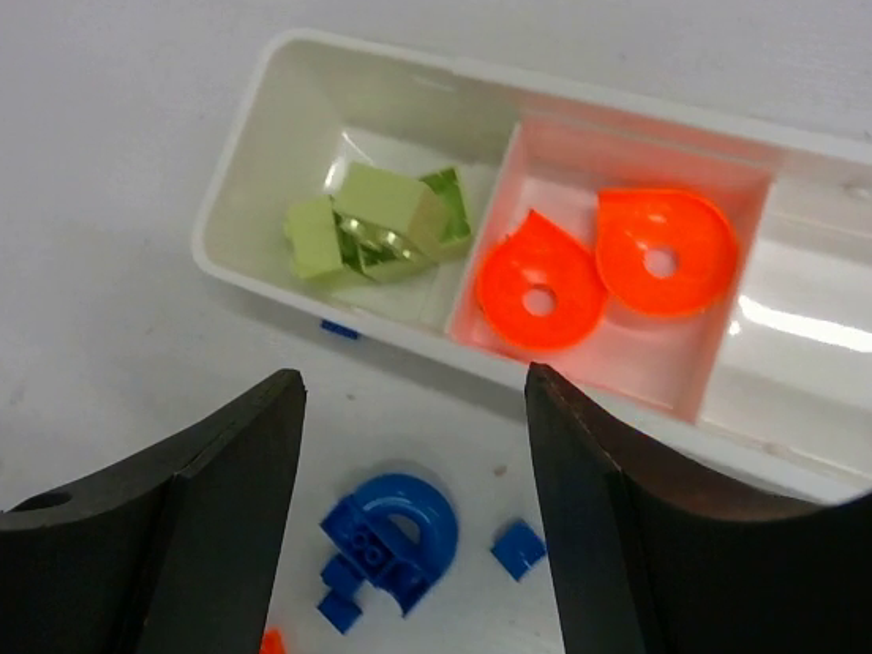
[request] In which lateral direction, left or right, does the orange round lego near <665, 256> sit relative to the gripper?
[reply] right
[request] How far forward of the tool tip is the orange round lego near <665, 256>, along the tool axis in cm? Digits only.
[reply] 7.4
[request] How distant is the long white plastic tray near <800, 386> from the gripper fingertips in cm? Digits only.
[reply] 15.4
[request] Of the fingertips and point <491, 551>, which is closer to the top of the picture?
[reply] the fingertips
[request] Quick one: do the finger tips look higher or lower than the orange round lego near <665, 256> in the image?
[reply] lower
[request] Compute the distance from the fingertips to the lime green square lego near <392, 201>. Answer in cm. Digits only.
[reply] 8.5
